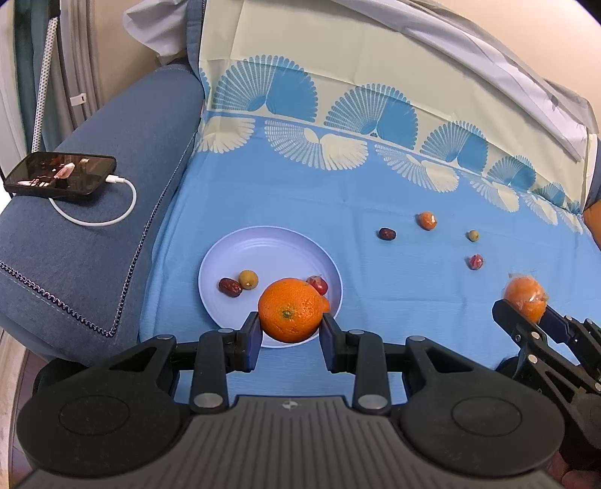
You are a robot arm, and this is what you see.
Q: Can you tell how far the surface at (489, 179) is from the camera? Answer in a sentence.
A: From the lens, the surface at (489, 179) is about 772 mm away.
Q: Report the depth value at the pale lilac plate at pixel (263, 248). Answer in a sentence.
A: From where the picture was taken, the pale lilac plate at pixel (263, 248) is about 433 mm away.
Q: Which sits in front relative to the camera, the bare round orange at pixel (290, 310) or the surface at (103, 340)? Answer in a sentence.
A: Measured from the camera, the closer of the bare round orange at pixel (290, 310) and the surface at (103, 340) is the bare round orange at pixel (290, 310).
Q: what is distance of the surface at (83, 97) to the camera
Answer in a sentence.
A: The range from the camera to the surface at (83, 97) is 530 mm.
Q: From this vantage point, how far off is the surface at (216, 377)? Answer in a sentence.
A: The camera is separated from the surface at (216, 377) by 70 mm.
